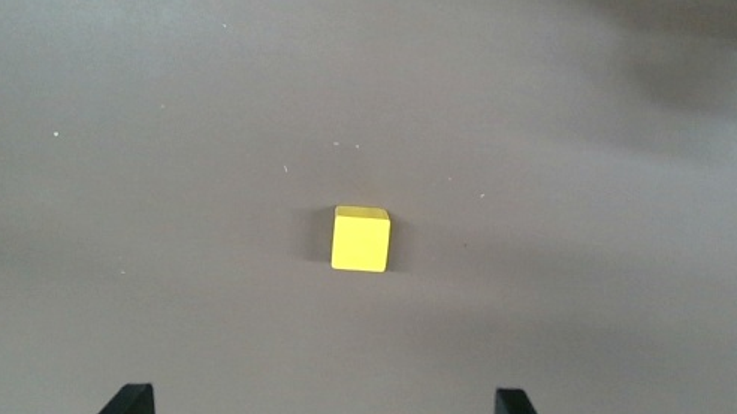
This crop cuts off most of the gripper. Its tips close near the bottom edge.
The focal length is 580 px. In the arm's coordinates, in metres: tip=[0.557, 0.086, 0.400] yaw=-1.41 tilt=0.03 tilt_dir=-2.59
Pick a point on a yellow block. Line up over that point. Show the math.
Yellow block: at (362, 227)
Where the gripper would land: (347, 192)
Error right in the image ≈ 0.013 m
Error up in the image ≈ -0.025 m
Image right, in the arm's axes = (cos(yaw), sin(yaw)) = (cos(-1.41), sin(-1.41)) = (0.160, -0.987)
Image up, in the arm's axes = (-sin(yaw), cos(yaw)) = (0.987, 0.160)
Move = error right × image right + error up × image up = 0.013 × (0.160, -0.987) + (-0.025) × (0.987, 0.160) = (-0.023, -0.017) m
New position = tip + move = (0.557, 0.086) + (-0.023, -0.017) = (0.534, 0.069) m
Distance to move = √((-0.023)² + (-0.017)²) = 0.029 m
Lined up before moving (within 0.02 m)? 0.029 ≥ 0.02, so no
